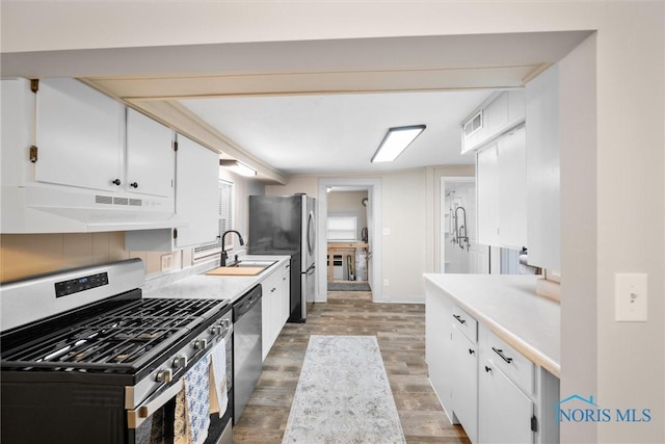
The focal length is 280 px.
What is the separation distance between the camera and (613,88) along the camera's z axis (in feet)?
2.36

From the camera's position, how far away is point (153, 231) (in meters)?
1.80

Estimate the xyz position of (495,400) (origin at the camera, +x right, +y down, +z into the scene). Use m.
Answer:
(0.78, 0.86, 1.34)

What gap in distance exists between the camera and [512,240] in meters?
1.75

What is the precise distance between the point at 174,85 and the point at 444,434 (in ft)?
8.48

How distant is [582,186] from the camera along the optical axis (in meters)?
0.77

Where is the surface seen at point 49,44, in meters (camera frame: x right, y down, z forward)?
(-0.83, -0.52, 0.81)

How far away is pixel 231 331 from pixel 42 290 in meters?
0.94

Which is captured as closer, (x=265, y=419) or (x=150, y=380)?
(x=150, y=380)

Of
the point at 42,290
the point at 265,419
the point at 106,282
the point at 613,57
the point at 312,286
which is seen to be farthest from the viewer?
the point at 312,286

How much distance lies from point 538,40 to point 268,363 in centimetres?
300

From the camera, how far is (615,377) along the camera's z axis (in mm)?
722

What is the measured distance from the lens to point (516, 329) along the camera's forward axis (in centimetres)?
126

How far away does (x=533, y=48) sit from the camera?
79 centimetres

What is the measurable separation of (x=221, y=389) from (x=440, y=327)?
61.8 inches

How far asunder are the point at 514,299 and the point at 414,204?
3188mm

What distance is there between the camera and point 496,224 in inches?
76.5

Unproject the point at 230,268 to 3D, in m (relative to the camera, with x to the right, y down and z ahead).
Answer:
(-1.07, 0.49, 2.90)

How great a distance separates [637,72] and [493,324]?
1.08 meters

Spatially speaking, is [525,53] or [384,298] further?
[384,298]

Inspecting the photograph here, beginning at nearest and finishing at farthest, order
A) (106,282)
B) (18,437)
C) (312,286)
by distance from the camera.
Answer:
(18,437)
(106,282)
(312,286)

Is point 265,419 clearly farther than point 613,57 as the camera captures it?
Yes

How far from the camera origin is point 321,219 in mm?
4988
